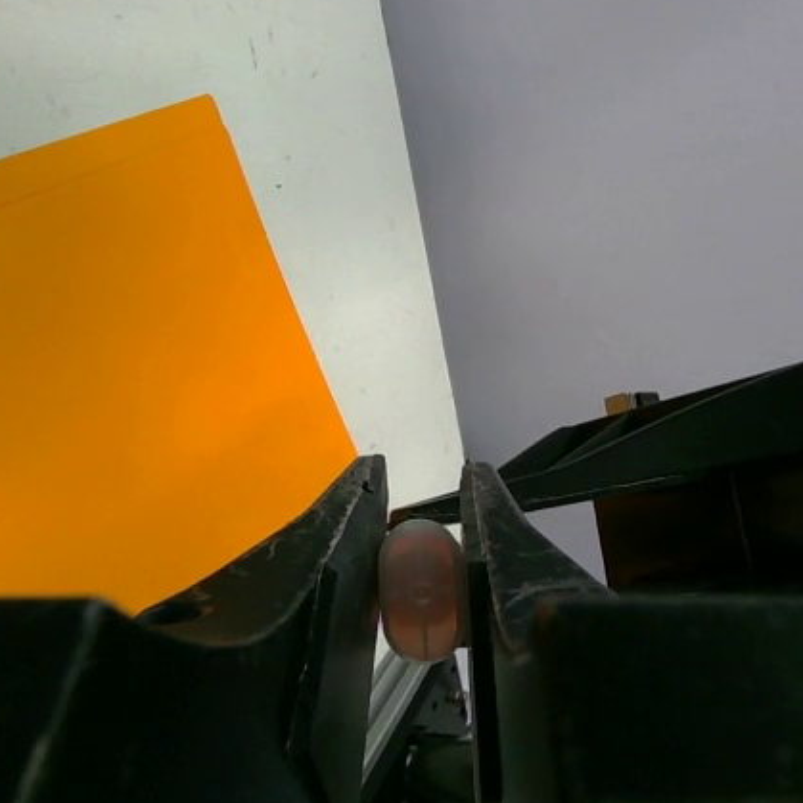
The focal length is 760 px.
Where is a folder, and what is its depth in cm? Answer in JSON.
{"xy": [92, 399], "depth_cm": 27.7}
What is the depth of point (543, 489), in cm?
18.0
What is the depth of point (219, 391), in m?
0.344
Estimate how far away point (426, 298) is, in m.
0.596
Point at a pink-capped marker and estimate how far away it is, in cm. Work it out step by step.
Position in the image: (420, 552)
Edge pixels: (422, 520), (422, 662)
Size in the image = 662 - 520 = 142 px
Real size: about 2.2 cm
Distance from the camera = focal length * real size / size in the image = 760 * 2.2 / 142 = 11.8 cm
